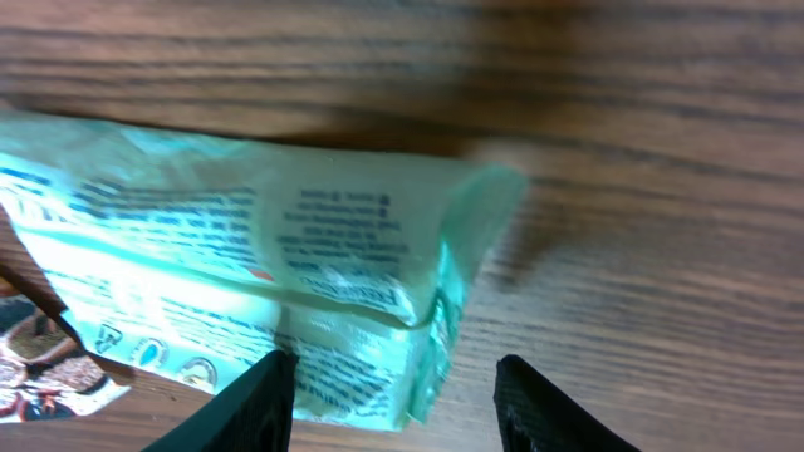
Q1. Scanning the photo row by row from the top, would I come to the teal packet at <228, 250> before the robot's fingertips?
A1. yes

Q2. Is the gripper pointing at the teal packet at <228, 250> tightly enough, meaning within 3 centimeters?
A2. no

